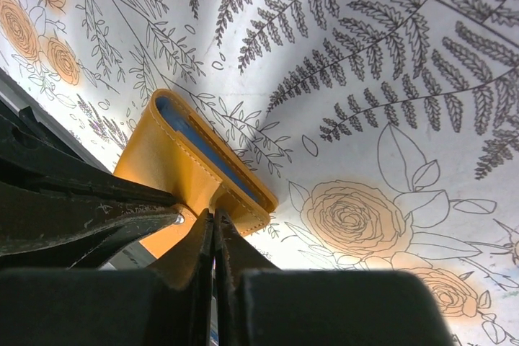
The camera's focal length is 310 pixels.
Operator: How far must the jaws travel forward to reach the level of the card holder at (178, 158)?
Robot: 16 millimeters
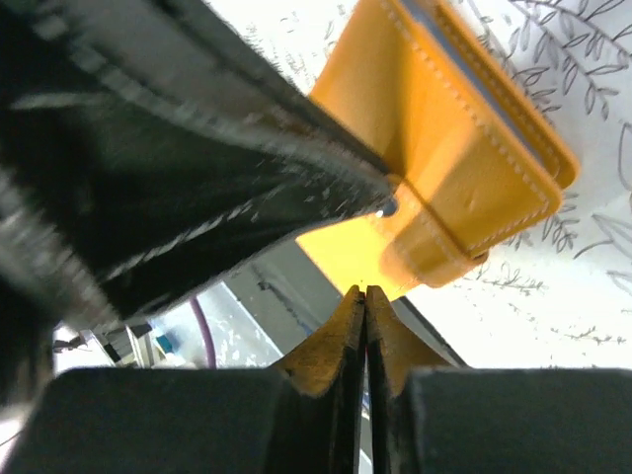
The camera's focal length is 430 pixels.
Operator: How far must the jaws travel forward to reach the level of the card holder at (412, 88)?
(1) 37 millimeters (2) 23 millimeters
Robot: (2)
